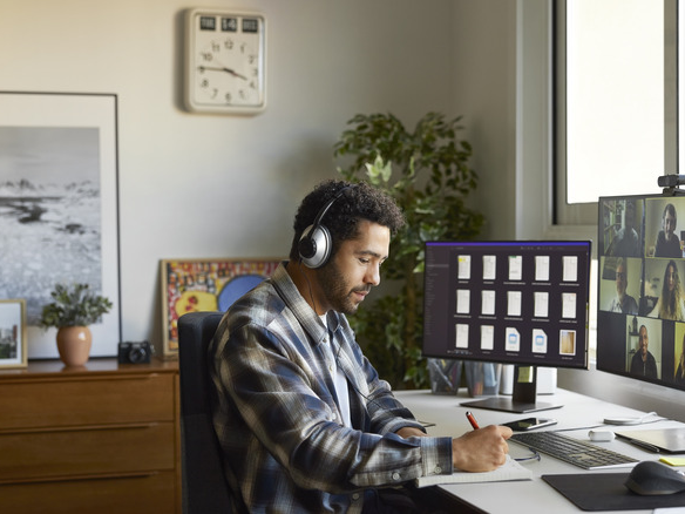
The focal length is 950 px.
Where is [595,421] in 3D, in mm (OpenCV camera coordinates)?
(660, 431, 2452)

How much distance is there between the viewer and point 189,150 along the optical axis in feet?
12.9

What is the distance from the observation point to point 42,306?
378 cm

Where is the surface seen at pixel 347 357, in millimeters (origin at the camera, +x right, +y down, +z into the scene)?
(13, 243, 2286)

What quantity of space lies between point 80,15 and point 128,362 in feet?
4.63

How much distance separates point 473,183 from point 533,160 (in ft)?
1.09

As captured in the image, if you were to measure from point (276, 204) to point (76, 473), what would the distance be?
133cm

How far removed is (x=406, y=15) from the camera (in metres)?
4.13

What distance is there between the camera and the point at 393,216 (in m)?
2.05

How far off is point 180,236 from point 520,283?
1.76 metres

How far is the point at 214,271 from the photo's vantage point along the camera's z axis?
392 cm

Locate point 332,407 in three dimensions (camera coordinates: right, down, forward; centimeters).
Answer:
(-2, 31, 192)

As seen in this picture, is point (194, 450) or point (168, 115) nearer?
point (194, 450)

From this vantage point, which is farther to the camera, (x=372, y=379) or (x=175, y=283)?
(x=175, y=283)

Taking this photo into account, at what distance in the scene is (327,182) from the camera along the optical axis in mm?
2091

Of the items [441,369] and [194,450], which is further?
[441,369]

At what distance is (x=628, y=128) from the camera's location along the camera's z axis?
10.1 ft

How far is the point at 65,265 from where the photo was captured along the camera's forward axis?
379cm

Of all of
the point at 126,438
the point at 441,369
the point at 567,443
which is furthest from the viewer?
the point at 126,438

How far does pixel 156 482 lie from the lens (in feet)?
11.6

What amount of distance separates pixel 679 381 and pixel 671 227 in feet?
1.16

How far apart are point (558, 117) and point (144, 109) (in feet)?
5.47

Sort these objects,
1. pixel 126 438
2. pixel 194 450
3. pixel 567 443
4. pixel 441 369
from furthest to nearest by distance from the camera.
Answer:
pixel 126 438 → pixel 441 369 → pixel 567 443 → pixel 194 450
